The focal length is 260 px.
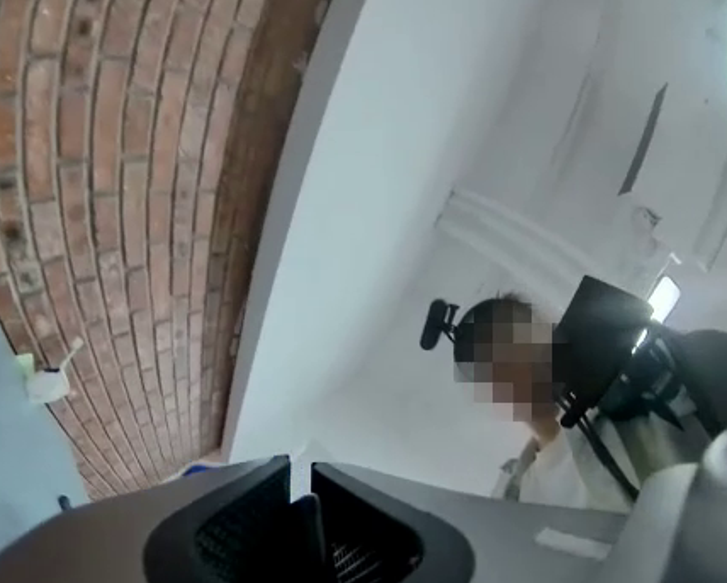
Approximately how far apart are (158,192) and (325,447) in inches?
88.44

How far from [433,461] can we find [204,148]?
278.8 cm

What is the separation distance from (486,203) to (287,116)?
4.795 feet

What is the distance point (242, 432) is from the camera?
113.0 centimetres

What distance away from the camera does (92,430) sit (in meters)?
0.46

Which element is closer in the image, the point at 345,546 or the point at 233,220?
the point at 345,546

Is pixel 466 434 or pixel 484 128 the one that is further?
pixel 466 434

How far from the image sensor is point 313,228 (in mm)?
744

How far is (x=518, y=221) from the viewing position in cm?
161.6

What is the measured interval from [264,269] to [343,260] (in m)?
0.36

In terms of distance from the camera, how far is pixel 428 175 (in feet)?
4.12

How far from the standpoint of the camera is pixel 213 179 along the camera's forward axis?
53.4 cm

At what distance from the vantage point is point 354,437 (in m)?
2.13

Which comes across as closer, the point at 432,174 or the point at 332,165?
the point at 332,165

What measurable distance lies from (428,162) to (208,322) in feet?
3.77

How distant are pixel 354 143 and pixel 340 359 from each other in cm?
144.1

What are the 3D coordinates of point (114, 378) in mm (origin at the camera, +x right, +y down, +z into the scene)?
(-716, 231, 495)

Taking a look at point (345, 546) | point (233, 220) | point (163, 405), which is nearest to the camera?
point (345, 546)

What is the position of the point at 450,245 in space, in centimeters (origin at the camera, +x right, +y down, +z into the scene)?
(66.2, -35.1, 198.9)

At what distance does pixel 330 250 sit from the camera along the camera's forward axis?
888 mm

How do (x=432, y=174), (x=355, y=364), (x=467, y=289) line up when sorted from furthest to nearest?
(x=355, y=364) > (x=467, y=289) > (x=432, y=174)

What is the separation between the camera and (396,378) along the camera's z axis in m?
2.45

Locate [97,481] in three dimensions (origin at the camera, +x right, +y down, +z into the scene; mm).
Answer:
(-1090, 781, 516)
